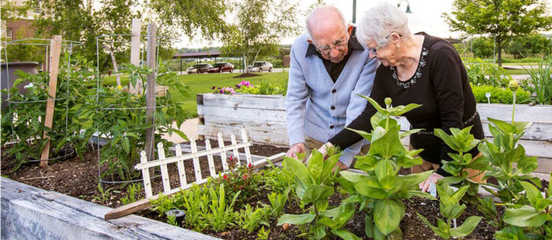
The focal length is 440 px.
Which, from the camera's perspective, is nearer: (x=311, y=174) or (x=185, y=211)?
(x=311, y=174)

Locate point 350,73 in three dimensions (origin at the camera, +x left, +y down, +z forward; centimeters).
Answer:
(-39, -25, 230)

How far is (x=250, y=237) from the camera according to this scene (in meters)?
1.82

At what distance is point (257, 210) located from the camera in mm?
1873

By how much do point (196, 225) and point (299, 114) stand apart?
0.87m

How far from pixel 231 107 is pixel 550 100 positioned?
327 centimetres

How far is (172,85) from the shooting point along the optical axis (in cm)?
310

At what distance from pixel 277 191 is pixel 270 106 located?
270 cm

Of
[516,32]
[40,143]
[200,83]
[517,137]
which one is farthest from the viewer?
[516,32]

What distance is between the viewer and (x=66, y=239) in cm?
207

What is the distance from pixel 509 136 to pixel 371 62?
1045 mm

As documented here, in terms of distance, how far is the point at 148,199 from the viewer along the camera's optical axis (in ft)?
7.33

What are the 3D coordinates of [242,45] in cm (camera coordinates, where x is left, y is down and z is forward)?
(169, -377, 2214)

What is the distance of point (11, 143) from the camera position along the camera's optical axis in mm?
4625

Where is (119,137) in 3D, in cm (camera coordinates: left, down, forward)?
(106, 12, 296)

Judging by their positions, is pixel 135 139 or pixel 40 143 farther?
pixel 40 143

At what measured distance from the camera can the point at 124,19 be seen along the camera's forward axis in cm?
1481

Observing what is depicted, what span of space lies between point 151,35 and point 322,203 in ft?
6.96

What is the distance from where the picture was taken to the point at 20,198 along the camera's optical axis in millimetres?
2459

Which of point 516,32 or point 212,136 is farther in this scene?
point 516,32

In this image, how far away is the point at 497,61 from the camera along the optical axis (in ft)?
103

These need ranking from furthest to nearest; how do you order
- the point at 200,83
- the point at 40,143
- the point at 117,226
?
the point at 200,83
the point at 40,143
the point at 117,226

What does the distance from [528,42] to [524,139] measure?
4427cm
